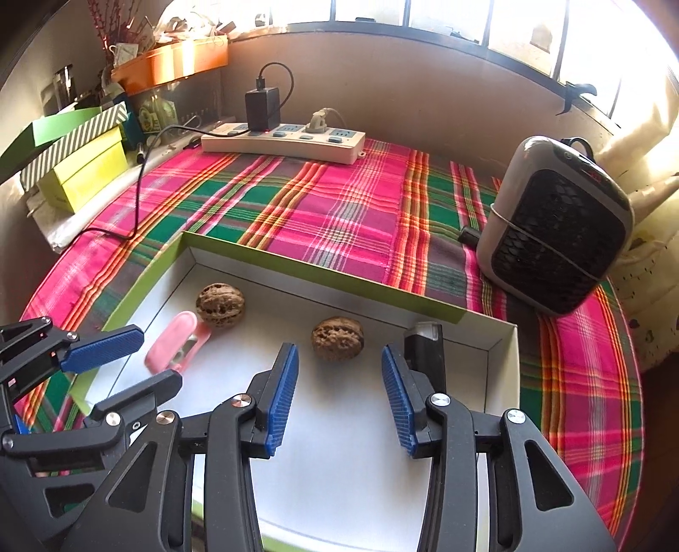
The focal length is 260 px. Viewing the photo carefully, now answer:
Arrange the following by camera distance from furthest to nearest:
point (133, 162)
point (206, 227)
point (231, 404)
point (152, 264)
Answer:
point (133, 162), point (206, 227), point (152, 264), point (231, 404)

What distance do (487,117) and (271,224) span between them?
0.41 m

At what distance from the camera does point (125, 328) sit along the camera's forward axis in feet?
0.37

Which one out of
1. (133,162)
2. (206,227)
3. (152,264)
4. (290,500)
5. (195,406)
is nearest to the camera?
(290,500)

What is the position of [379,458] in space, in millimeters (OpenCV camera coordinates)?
(23, 93, 117)

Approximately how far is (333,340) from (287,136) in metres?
0.30

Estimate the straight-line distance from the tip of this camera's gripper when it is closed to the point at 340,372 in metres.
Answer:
0.02

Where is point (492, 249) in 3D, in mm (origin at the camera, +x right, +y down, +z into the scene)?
(120, -27, 176)

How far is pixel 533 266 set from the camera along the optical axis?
0.518ft

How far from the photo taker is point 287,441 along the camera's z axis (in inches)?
4.75

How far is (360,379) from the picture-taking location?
145 mm

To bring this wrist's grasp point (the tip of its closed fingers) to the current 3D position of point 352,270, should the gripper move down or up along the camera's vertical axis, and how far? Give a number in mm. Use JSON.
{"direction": "up", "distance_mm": 47}

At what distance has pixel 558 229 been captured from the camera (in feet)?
0.43

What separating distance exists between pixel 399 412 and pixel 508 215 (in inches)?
6.08

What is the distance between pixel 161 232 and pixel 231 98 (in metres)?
0.44

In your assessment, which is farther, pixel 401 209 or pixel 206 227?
pixel 401 209

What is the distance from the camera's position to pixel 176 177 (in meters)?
0.29

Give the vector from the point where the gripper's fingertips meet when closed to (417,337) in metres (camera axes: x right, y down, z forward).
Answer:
(0.043, -0.008, 0.007)

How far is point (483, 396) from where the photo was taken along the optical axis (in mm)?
137

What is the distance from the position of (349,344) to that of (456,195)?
25.6 centimetres

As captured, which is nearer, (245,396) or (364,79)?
(245,396)

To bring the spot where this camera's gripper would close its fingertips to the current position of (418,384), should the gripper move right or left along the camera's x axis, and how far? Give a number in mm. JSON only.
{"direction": "right", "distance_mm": 29}

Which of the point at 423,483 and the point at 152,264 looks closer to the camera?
the point at 423,483

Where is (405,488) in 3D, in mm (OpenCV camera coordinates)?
(36, 109, 106)

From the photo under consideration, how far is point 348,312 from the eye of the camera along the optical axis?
0.564ft

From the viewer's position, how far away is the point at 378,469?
0.11 meters

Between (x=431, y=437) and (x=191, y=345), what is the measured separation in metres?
0.14
